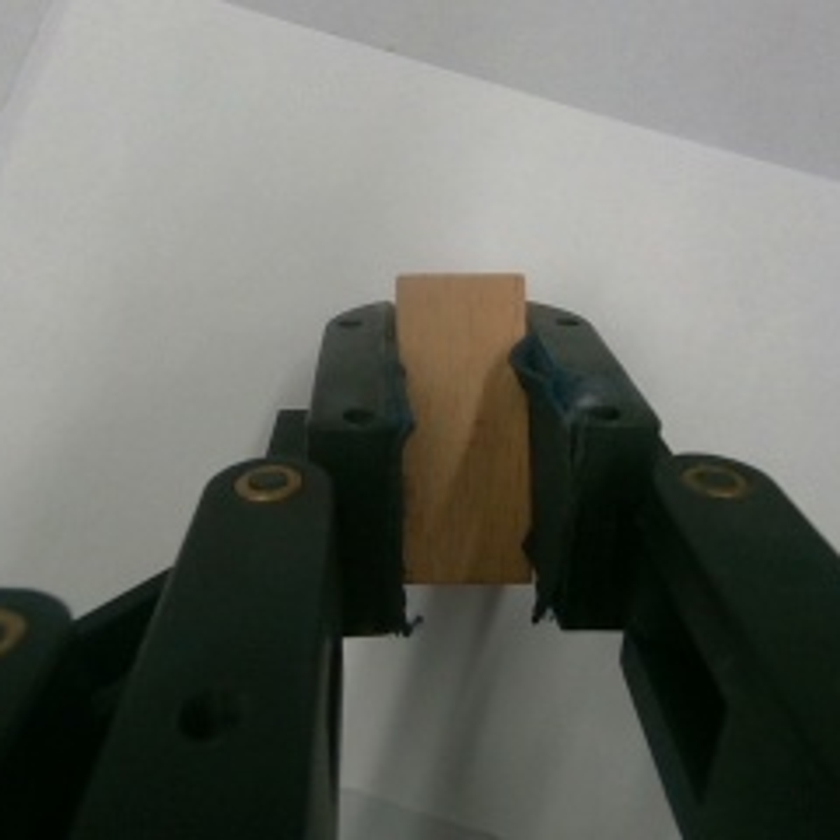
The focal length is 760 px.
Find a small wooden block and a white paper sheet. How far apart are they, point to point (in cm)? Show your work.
Small wooden block: at (460, 309), depth ~ 9.7 cm
White paper sheet: at (239, 166), depth ~ 11.2 cm
Offset in the image plane ~ 3.9 cm
Depth offset = 11.2 - 9.7 = 1.5 cm
Straight-line distance = sqrt(offset in the image plane**2 + depth offset**2) = sqrt(3.9**2 + 1.5**2) = 4.2 cm
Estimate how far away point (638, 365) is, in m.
0.110
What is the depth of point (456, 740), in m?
0.104
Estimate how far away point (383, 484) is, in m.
0.082
